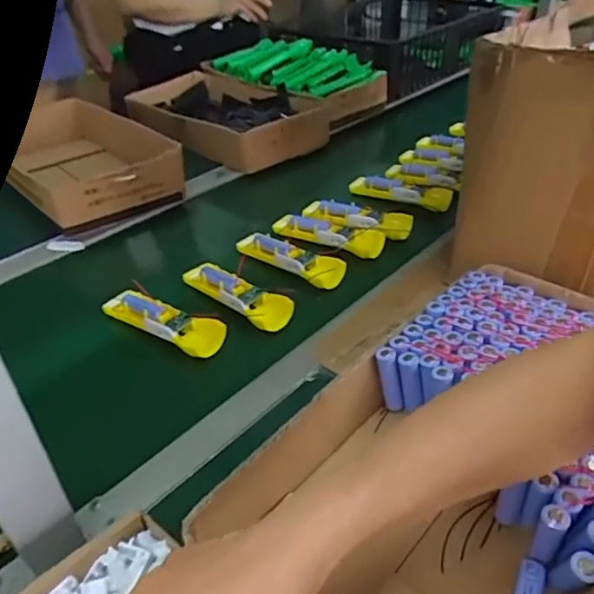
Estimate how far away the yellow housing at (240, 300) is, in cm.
67.0
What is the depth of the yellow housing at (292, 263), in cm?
72.4
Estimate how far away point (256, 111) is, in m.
1.029
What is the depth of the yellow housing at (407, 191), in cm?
86.0
